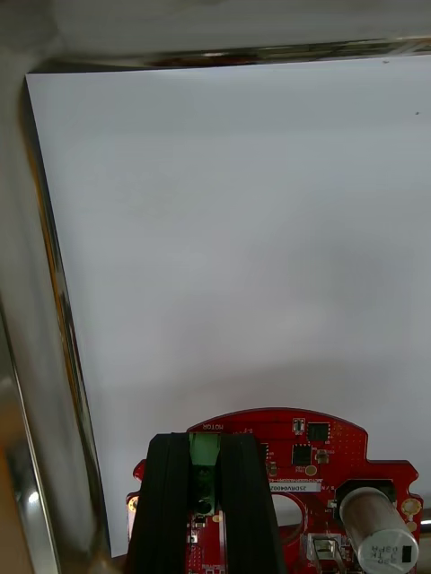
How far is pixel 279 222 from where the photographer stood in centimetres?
14.2

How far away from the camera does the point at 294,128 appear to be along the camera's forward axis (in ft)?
0.442

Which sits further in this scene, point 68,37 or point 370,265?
point 370,265

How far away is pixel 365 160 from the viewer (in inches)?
5.46

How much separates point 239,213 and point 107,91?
0.066 m

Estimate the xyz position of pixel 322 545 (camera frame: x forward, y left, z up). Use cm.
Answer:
(11.6, -3.9, -8.9)

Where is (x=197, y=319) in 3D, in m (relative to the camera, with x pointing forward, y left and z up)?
(0.149, 0.004, -0.017)

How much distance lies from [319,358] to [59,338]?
0.111 meters

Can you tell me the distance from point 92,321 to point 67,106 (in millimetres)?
83

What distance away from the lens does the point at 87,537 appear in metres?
0.165

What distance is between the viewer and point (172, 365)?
6.03 inches

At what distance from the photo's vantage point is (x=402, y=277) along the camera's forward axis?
0.493 ft

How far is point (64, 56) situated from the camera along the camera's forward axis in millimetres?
125

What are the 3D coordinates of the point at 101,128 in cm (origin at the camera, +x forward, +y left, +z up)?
(13.0, 3.9, 5.6)

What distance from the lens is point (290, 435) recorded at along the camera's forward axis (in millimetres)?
116

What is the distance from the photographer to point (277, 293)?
14.9 centimetres

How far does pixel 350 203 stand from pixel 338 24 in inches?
2.58

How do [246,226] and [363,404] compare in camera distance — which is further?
[363,404]

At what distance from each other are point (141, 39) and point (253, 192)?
2.70 inches

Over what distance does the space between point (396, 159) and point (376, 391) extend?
0.102 meters
